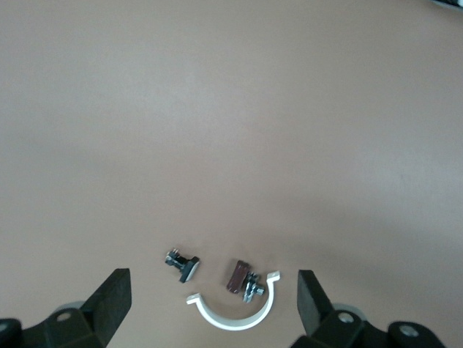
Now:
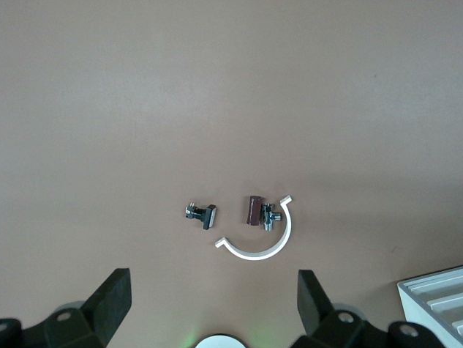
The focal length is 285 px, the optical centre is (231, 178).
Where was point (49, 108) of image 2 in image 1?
[58, 109]
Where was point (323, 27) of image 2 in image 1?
[362, 112]
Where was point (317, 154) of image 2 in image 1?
[320, 239]
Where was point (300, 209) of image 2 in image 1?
[286, 289]
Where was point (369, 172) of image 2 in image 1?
[368, 272]
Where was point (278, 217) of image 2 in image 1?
[260, 291]
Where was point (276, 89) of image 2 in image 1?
[296, 159]
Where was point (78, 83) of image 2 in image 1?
[95, 94]
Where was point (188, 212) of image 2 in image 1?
[168, 258]
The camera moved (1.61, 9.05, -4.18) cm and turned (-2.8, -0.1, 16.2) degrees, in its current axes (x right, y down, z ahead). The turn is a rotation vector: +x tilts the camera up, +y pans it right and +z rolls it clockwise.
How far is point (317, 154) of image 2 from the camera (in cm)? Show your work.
Same point in image 1: (320, 239)
Lens distortion: small
With the camera's turn undone = (320, 239) rotated by (2.8, 0.1, -16.2) degrees = (331, 198)
Parallax in y = 198 − 154 = 44 px
Pixels from centre = 198 − 178 = 20 px
Depth = (focal length × move down − pixels from centre × move ahead) ÷ parallax = (285 × 9.05 − 20 × (-4.18)) ÷ 44 = (2579.25 − (-83.6)) ÷ 44 = 2662.85 ÷ 44 = 60.5 cm
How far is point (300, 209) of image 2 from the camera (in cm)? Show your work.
Same point in image 1: (286, 289)
Lens distortion: small
With the camera's turn undone = (286, 289) rotated by (2.8, 0.1, -16.2) degrees = (312, 254)
Parallax in y = 254 − 209 = 45 px
Pixels from centre = 254 − 178 = 76 px
Depth = (focal length × move down − pixels from centre × move ahead) ÷ parallax = (285 × 9.05 − 76 × (-4.18)) ÷ 45 = (2579.25 − (-317.68)) ÷ 45 = 2896.93 ÷ 45 = 64.4 cm
